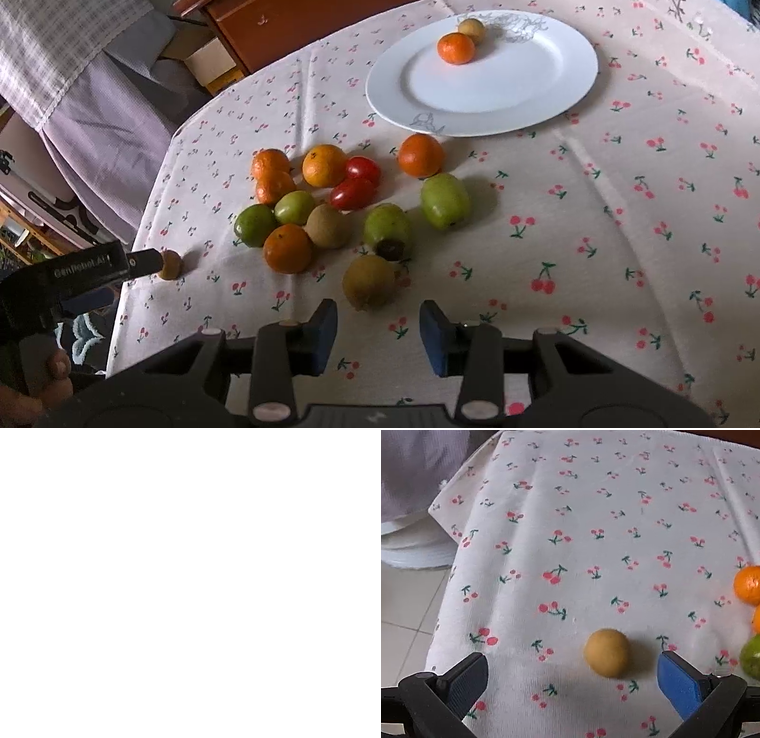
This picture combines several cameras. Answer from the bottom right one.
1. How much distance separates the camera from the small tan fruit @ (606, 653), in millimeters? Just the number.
176
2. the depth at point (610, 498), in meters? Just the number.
0.294
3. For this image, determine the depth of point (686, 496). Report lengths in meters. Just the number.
0.309
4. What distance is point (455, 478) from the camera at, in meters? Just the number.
0.391
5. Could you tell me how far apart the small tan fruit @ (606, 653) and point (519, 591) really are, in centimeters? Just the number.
7.4
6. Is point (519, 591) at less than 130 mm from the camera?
no
